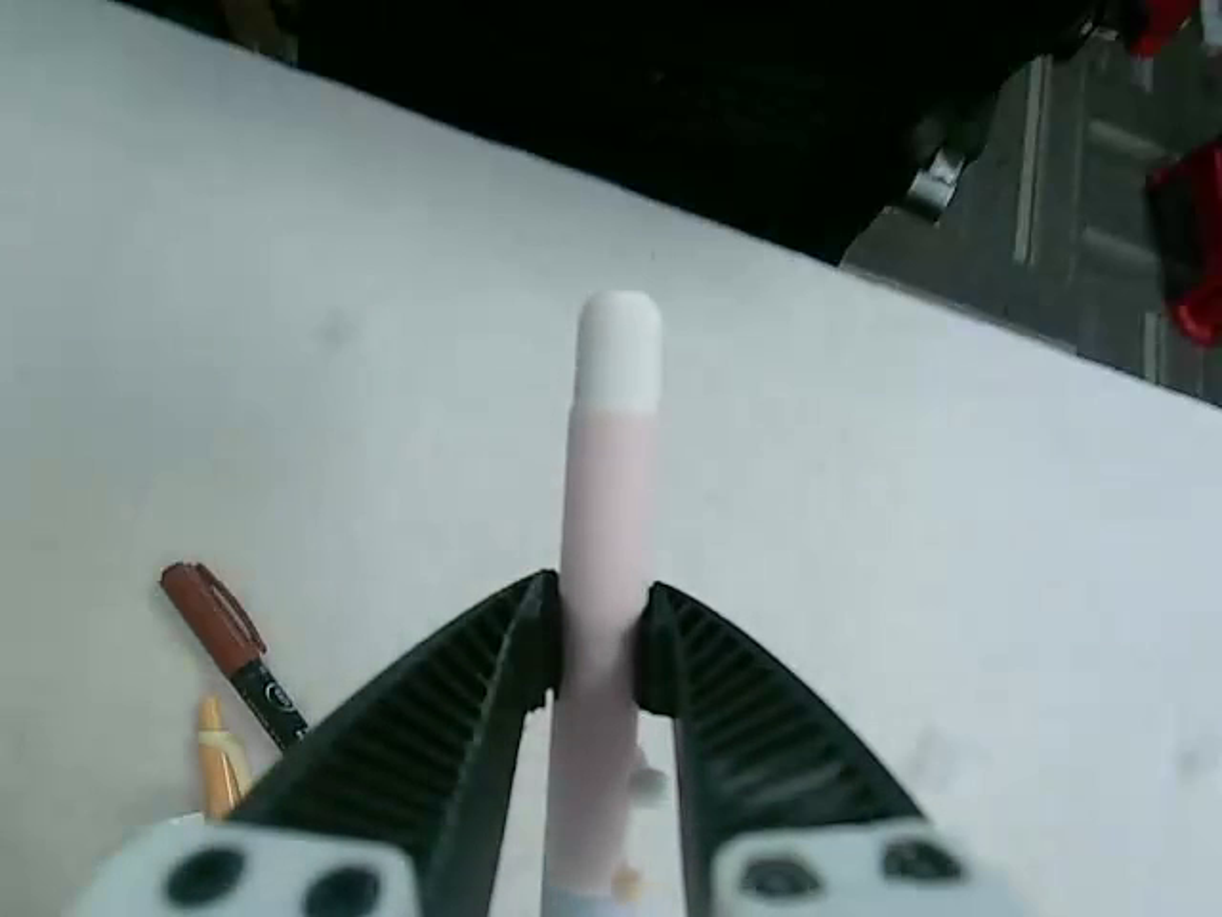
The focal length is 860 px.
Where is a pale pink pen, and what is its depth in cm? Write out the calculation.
Position in the image: (611, 440)
Opposite edges: (562, 602), (642, 606)
Size in pixels = √((642 − 562)² + (606 − 602)²) = 80 px
Actual size ≈ 1.2 cm
Distance from the camera = focal length × actual size / size in pixels = 860 × 1.2 / 80 = 12.9 cm
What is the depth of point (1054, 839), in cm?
31.5
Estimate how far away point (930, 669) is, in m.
0.326
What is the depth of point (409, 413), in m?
0.315
